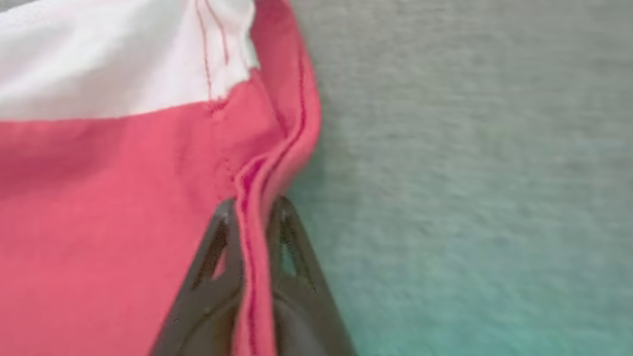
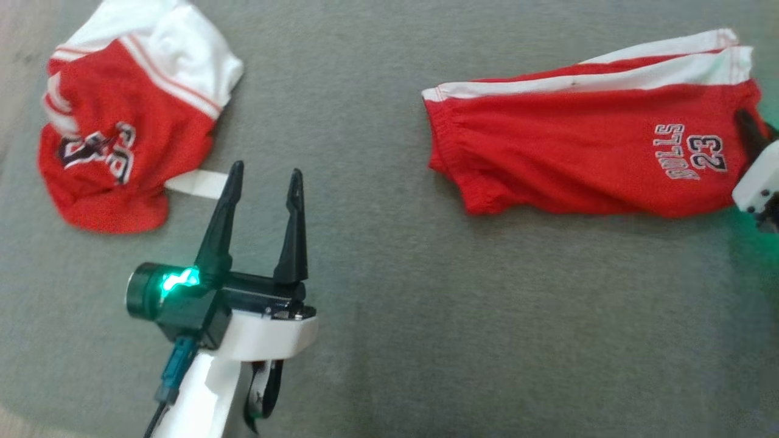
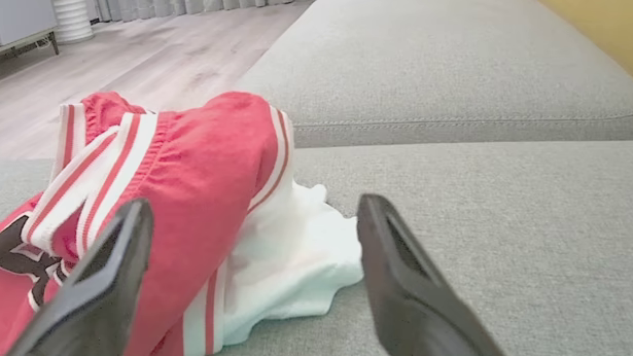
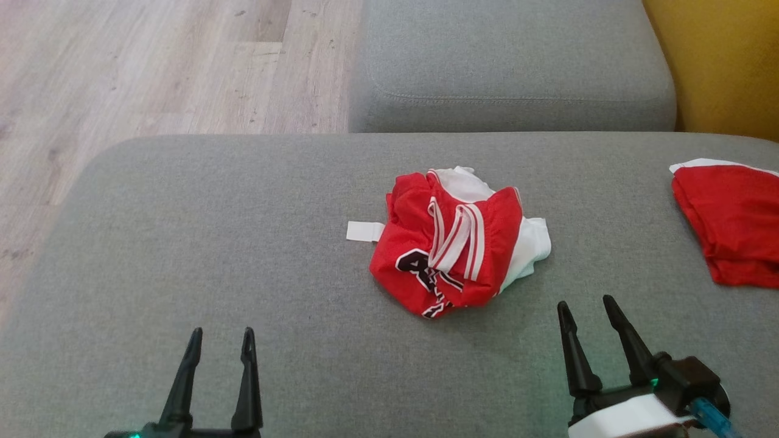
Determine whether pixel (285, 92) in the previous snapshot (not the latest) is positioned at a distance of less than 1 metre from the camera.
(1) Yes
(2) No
1
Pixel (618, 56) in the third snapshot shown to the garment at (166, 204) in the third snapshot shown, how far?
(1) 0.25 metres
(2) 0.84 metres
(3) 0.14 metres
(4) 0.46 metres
2
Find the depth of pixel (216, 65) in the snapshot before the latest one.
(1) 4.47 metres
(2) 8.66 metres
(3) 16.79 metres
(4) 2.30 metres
4
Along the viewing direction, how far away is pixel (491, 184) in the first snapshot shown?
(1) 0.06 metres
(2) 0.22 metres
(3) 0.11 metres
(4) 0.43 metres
3
